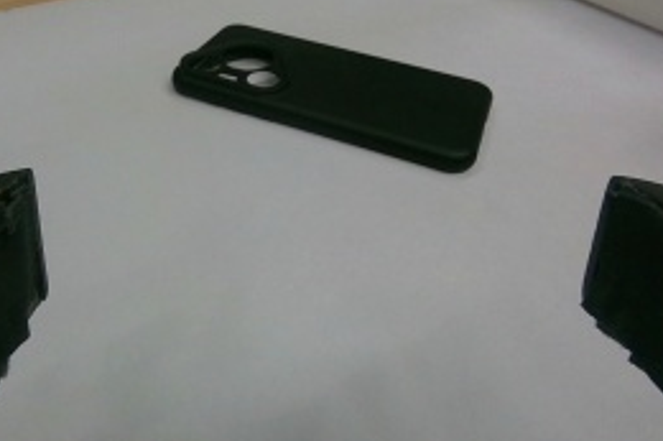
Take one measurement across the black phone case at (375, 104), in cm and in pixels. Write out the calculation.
Actual span ≈ 16.3 cm
Edges: (183, 57), (483, 131)
Apparent span = sqrt((483 - 183)^2 + (131 - 57)^2) = 309 px
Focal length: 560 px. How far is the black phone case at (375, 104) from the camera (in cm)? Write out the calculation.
Distance = focal length * actual span / apparent span = 560 * 16.3 / 309 = 29.5 cm
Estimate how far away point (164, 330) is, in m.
0.192
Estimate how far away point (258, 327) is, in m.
0.194
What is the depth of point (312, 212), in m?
0.238
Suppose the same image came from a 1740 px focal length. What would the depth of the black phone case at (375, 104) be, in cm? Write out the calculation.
Distance = focal length * actual span / apparent span = 1740 * 16.3 / 309 = 91.8 cm
